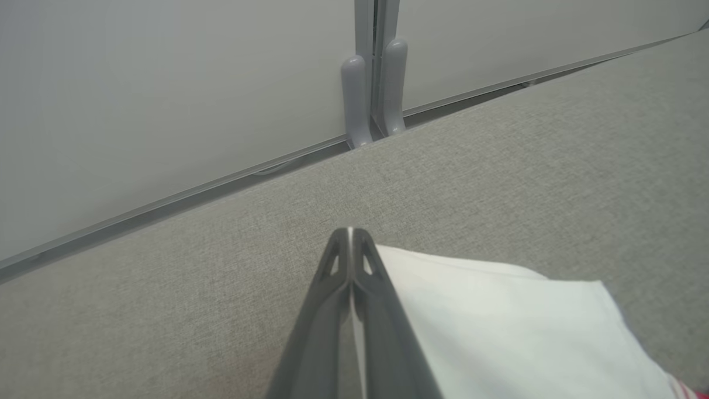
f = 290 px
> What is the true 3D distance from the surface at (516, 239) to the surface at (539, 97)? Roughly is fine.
14cm
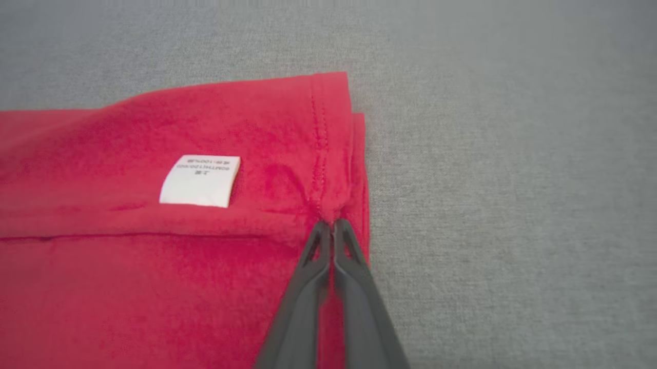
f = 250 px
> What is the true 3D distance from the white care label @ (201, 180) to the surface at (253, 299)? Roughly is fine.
5cm
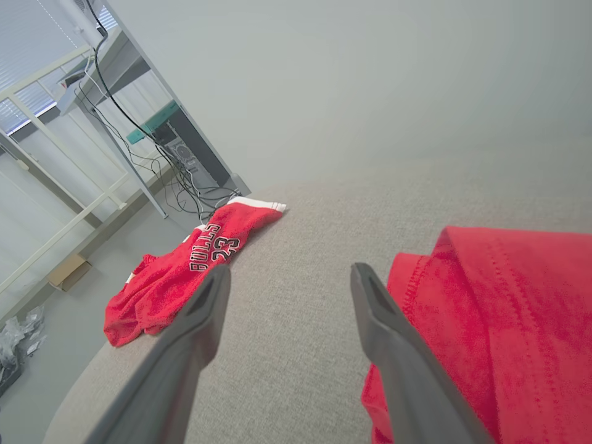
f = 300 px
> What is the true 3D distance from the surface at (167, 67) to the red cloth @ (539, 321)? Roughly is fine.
100cm
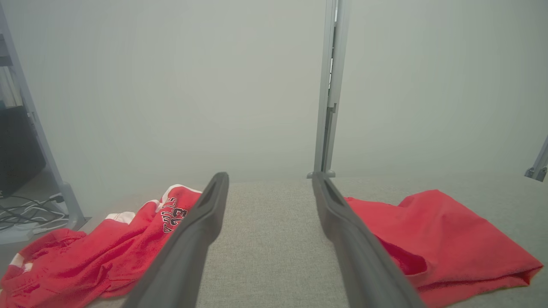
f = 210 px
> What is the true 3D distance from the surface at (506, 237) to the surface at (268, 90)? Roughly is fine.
64cm
